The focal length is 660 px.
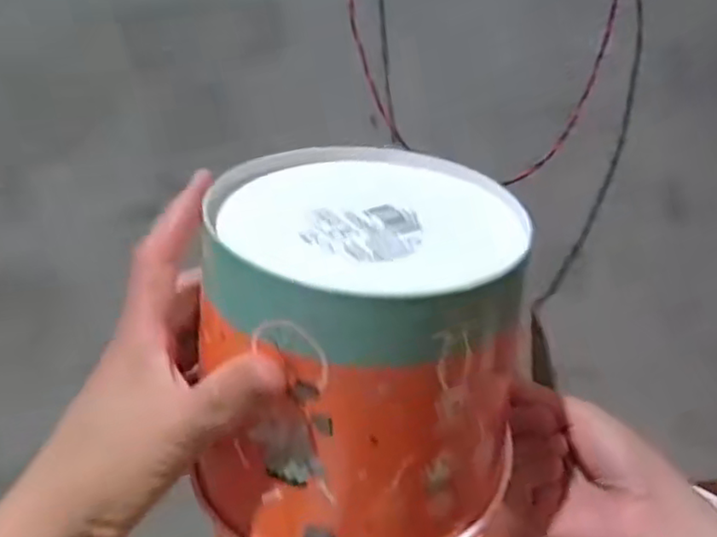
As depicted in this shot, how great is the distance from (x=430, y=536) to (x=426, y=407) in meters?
0.074

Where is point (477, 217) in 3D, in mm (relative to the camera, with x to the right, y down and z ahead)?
(52, -21, 281)

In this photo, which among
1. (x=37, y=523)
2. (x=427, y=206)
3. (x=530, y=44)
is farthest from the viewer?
(x=530, y=44)

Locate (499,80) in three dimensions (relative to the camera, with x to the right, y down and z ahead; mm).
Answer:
(186, -240, 865)

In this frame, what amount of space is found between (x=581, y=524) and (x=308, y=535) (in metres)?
0.147

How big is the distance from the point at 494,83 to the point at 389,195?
0.622 metres

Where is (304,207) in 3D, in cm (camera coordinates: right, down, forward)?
(-2.1, -2.5, 29.3)

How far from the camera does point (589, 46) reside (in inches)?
31.69

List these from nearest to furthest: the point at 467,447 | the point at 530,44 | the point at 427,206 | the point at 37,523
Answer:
the point at 37,523 → the point at 467,447 → the point at 427,206 → the point at 530,44

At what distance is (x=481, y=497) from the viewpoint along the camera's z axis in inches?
11.51

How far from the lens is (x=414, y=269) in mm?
251

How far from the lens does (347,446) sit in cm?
24.6

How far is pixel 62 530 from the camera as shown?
241 mm

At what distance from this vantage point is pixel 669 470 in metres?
0.311

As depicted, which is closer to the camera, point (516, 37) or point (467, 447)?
point (467, 447)

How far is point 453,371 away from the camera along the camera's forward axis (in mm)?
239

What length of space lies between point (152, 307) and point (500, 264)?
5.53 inches

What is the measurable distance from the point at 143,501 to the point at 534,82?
29.54 inches

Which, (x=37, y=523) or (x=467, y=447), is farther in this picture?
(x=467, y=447)

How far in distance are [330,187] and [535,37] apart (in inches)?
24.83

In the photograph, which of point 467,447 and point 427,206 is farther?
point 427,206

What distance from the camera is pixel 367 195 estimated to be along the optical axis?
304 millimetres

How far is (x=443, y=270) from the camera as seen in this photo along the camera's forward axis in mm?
248
